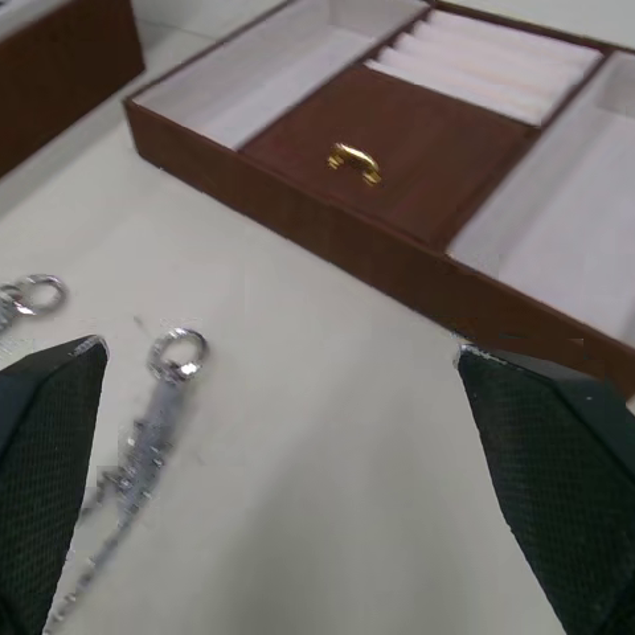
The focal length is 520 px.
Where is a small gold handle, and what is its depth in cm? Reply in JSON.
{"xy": [343, 152], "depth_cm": 18.3}
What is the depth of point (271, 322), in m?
0.18
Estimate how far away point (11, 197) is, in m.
0.23
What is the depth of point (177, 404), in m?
0.16
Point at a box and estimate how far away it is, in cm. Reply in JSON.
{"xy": [470, 158], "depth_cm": 18.5}
